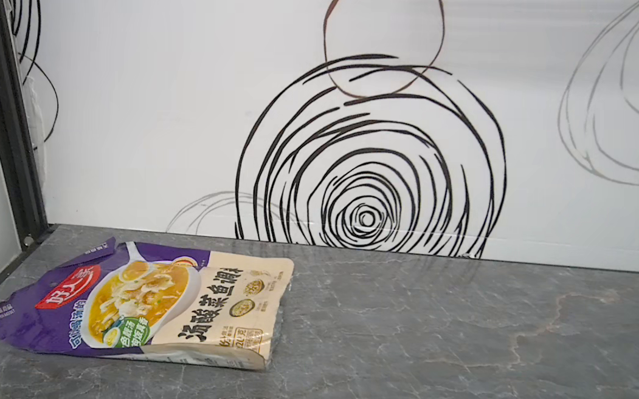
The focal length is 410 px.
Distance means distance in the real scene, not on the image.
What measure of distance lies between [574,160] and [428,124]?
16.3cm

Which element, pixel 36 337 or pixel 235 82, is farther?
pixel 235 82

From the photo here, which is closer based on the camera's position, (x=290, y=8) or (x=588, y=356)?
(x=588, y=356)

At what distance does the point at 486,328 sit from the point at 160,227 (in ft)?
1.247

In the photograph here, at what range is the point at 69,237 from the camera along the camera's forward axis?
426 millimetres

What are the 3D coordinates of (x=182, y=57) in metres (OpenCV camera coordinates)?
(-0.158, -0.151, 0.468)

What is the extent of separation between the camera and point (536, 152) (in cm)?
54.5

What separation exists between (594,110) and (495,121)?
0.093 meters

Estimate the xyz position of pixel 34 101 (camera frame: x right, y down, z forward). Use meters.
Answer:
(-0.351, -0.118, 0.458)

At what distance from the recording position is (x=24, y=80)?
44.9cm

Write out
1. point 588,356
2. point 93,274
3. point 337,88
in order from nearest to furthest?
point 93,274
point 588,356
point 337,88

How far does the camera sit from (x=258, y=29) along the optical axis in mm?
471

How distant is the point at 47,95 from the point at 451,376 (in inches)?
20.21

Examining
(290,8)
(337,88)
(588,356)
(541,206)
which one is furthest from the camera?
(541,206)

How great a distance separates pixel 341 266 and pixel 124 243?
242mm

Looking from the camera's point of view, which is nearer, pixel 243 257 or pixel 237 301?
pixel 237 301

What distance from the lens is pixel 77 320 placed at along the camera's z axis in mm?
289

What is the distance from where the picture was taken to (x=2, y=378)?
0.237 meters

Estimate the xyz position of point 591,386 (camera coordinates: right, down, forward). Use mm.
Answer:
(197, 136, 355)

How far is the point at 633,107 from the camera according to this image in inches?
21.26

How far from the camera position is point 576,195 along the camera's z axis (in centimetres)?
56.3

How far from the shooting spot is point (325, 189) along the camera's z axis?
0.532 m

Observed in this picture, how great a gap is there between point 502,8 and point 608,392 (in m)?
0.341
